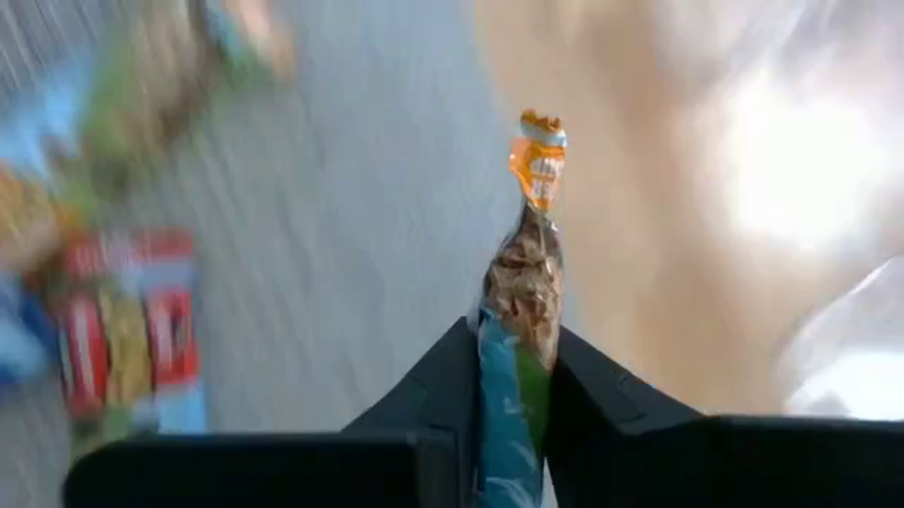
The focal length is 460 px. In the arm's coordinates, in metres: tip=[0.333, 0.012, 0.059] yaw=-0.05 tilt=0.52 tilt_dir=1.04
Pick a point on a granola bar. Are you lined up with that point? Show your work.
Granola bar: at (526, 275)
Going straight down, the gripper lands at: (439, 322)
Gap right in the image ≈ -0.008 m (measured in the arm's xy plane; from this camera angle, the point appears right of the landing spot)
Gap up in the image ≈ 0.013 m
Image right, in the arm's axes = (cos(yaw), sin(yaw)) = (cos(-0.05), sin(-0.05)) = (0.999, -0.050)
Image up, in the arm's axes = (-sin(yaw), cos(yaw)) = (0.050, 0.999)
Move = gap right * image right + gap up * image up = -0.008 * (0.999, -0.050) + 0.013 * (0.050, 0.999) = (-0.007, 0.013) m
New position = tip + move = (0.333, 0.012) + (-0.007, 0.013) = (0.326, 0.025) m
Length of the move = sqrt((-0.007)^2 + 0.013^2) = 0.015 m
Lined up (within 0.02 m)? 0.015 < 0.02, so yes
